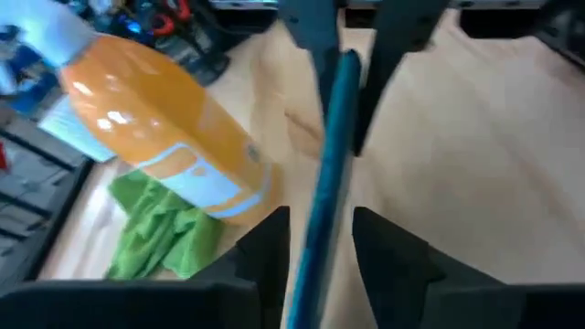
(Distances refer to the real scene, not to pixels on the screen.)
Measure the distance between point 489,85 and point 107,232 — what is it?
532 mm

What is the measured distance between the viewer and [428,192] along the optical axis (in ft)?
0.752

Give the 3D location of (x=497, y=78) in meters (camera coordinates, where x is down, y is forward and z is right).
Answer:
(-0.077, 0.254, 0.176)

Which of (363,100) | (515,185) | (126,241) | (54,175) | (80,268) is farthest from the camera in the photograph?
(54,175)

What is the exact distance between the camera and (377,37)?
14.1 cm

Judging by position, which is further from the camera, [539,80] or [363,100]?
[539,80]

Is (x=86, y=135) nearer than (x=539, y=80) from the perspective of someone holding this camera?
No

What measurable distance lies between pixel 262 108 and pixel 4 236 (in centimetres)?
356.3

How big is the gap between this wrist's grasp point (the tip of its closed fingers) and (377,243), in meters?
0.031

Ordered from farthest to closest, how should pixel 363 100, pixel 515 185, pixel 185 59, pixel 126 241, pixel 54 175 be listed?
pixel 54 175 → pixel 185 59 → pixel 126 241 → pixel 515 185 → pixel 363 100

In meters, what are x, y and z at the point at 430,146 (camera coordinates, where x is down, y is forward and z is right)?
(-0.018, 0.250, 0.115)

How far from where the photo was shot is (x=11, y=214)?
2808mm

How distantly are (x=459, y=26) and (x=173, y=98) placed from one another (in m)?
0.187

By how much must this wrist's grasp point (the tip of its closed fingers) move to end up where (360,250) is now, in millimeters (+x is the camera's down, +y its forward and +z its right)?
(8, -13, 11)

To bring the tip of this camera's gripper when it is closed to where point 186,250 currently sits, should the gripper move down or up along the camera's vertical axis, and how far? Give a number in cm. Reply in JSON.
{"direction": "down", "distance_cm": 6.3}

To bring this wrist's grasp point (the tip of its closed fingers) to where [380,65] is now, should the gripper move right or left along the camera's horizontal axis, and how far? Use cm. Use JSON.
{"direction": "right", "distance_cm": 3.2}

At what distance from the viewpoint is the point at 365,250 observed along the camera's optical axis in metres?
0.092

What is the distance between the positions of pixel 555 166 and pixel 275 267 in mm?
216

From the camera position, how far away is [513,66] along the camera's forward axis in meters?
0.253

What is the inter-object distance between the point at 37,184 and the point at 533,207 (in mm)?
4749

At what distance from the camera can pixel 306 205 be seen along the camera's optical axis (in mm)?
284

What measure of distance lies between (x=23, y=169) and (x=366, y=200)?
4.877 meters

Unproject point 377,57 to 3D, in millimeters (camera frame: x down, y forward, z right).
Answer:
(-54, 145, 40)

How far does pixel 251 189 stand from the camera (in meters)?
0.275

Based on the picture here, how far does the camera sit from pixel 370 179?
0.862 feet

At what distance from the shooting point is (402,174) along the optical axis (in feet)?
0.818

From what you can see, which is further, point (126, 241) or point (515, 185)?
point (126, 241)
